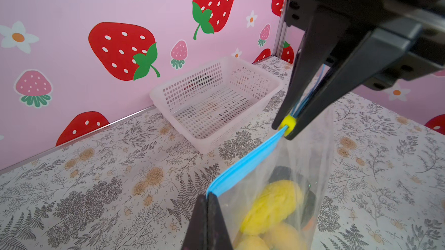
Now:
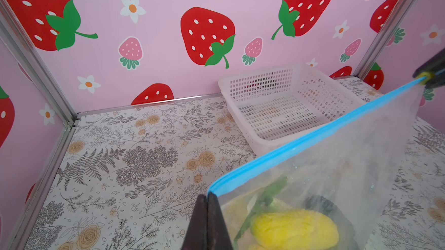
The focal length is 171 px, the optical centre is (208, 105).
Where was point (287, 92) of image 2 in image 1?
[222, 85]
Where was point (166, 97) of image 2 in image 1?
[99, 124]
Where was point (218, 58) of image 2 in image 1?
[146, 69]
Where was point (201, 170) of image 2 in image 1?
[151, 190]
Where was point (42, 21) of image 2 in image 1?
out of view
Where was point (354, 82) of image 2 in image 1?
[273, 61]
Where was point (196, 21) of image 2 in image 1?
[107, 37]
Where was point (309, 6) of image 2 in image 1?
[218, 4]
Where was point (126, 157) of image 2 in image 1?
[57, 211]
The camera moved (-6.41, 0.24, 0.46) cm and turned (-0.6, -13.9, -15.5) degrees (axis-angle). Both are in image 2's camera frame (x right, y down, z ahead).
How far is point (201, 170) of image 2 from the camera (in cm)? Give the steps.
Same point in image 1: (151, 190)
Lens distortion: small, but non-square pixels can throw off triangulation
Estimated depth ≈ 43.1 cm
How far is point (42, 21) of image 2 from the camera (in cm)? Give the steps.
Same point in image 1: out of view, so can't triangulate
Estimated depth ≈ 42.6 cm
